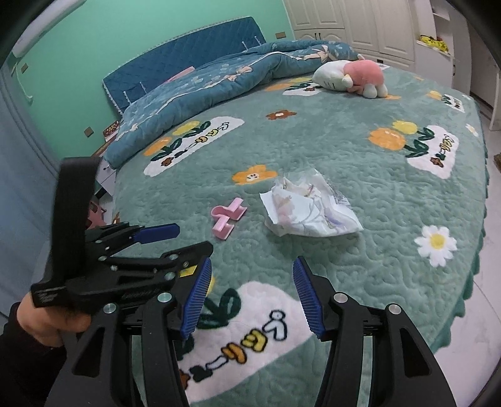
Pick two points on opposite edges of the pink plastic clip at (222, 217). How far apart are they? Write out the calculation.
True span ≈ 6.9 cm
Opposite edges: (212, 233), (237, 197)
Span in the image = √((237 − 212)² + (233 − 197)²) = 44 px
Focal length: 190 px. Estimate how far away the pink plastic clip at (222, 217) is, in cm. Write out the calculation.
Distance from the camera = focal length × true span ÷ span in the image = 190 × 6.9 ÷ 44 = 29.8 cm
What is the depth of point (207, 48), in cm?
139.5
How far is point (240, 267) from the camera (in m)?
0.25
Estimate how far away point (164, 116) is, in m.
0.67
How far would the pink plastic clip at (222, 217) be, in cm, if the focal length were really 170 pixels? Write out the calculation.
Distance from the camera = focal length × true span ÷ span in the image = 170 × 6.9 ÷ 44 = 26.7 cm
